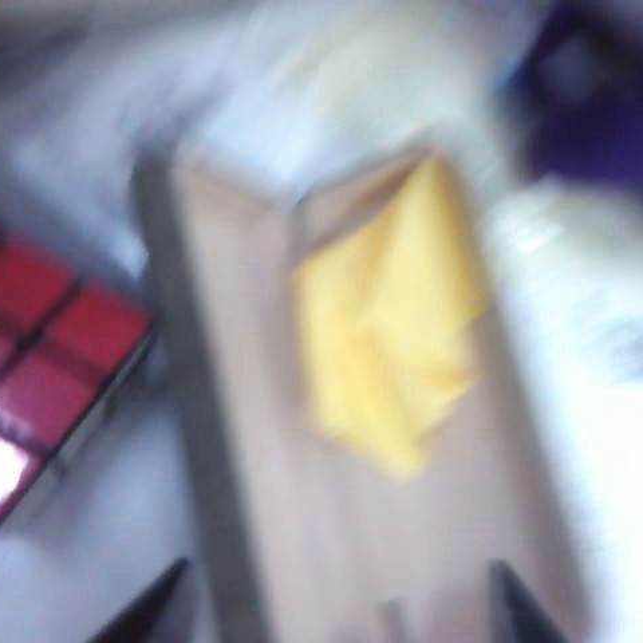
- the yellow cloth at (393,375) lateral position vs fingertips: Right 0.6 centimetres.
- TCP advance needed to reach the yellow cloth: 9.6 centimetres.
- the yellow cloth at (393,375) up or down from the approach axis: Down.
